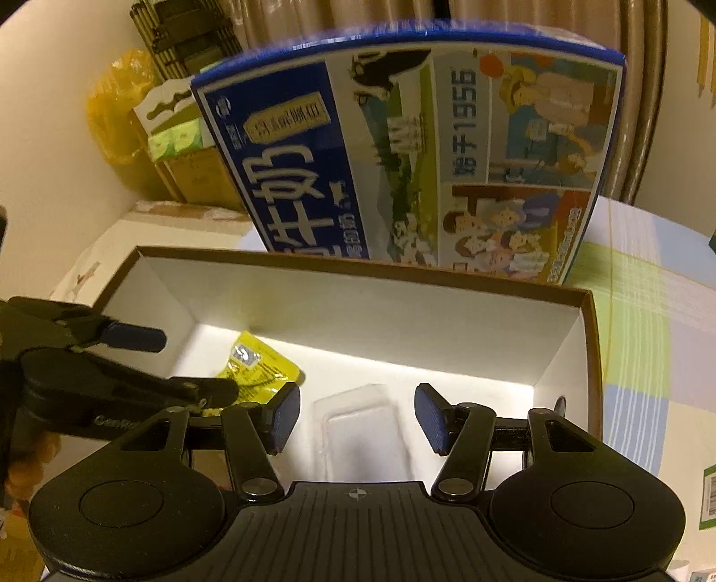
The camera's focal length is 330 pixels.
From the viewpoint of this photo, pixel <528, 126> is 16.8 centimeters away.
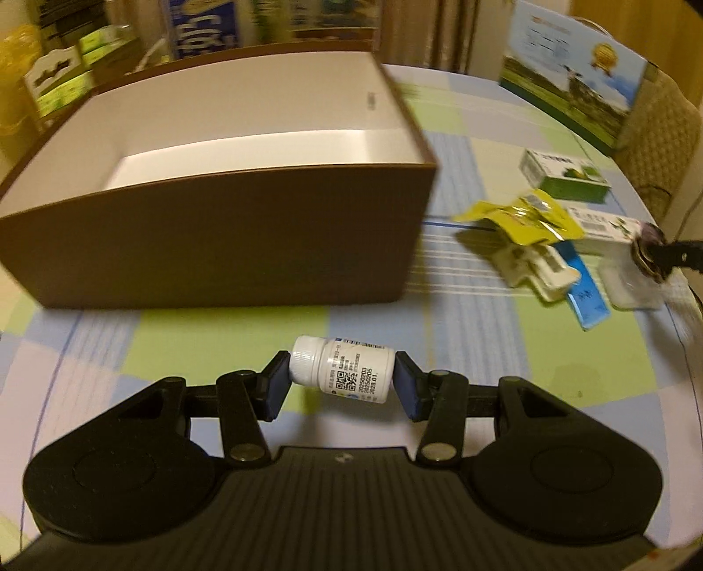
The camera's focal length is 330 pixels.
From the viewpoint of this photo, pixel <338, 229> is 17.2 centimeters away.
